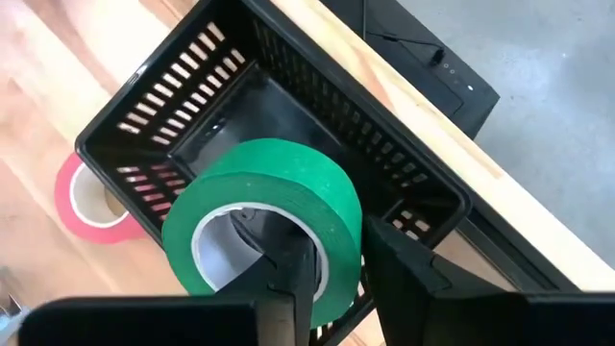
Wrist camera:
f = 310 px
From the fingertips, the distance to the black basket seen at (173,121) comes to 0.129 meters.
